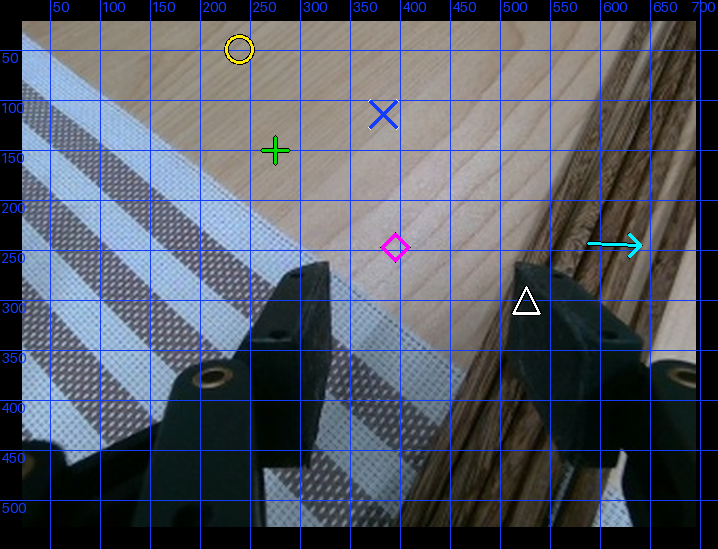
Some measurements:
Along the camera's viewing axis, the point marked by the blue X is 15.4 cm out.
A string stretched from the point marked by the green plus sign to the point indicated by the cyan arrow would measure 11.3 cm.
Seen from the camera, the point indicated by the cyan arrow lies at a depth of 12.2 cm.
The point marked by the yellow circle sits 17.4 cm from the camera.
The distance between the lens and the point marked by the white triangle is 8.7 cm.
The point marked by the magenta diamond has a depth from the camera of 13.2 cm.
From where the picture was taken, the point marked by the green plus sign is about 15.2 cm away.
